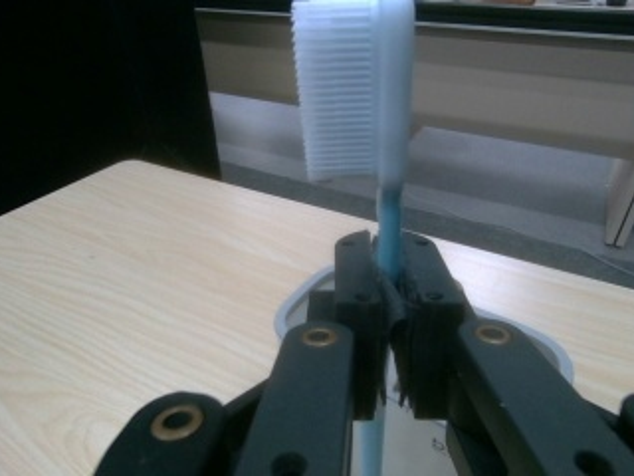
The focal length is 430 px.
Depth of the spot at pixel (526,161) minus depth of the light-blue plastic toothbrush at pixel (381,119) (centimetres)? Roughly is fine. Digits only.
198
Along the viewing direction, how far away is the spot at pixel (533,191) (centimetres)? Roughly is fine. Digits only.
183
between the spot at pixel (22,431) and the spot at pixel (541,409) which is further from camera
spot at pixel (22,431)
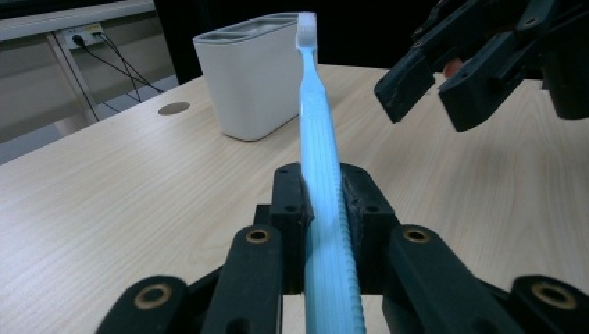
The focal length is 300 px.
Depth of the spot at pixel (86,45) minus depth of the holder at pixel (253,77) (centimetres)? Roughly is fine. Digits only.
105
Along the viewing direction, how far away is the spot at pixel (349,150) (centimetres)? Roughly is fine. Digits only.
31
between the spot at pixel (254,45) and the spot at pixel (142,252) which is further from camera
spot at pixel (254,45)
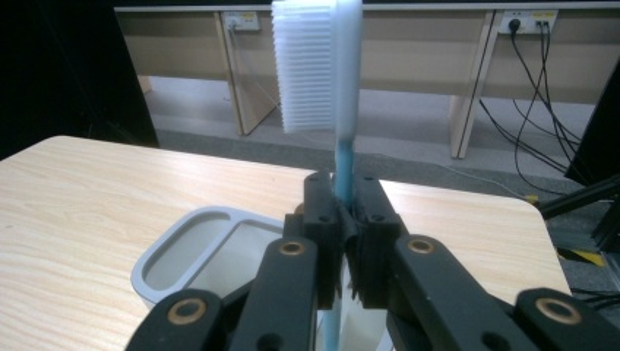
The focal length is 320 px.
Depth of the spot at pixel (436,113) minus depth of the spot at pixel (433,208) (centimetres)? Roughly is fine. Digits only.
163
Along the viewing direction, how far away is the spot at pixel (46,98) (centimetres)? Roughly is fine. Digits only.
119
between the spot at pixel (496,123) and the toothbrush at pixel (322,66) which is further from camera
spot at pixel (496,123)
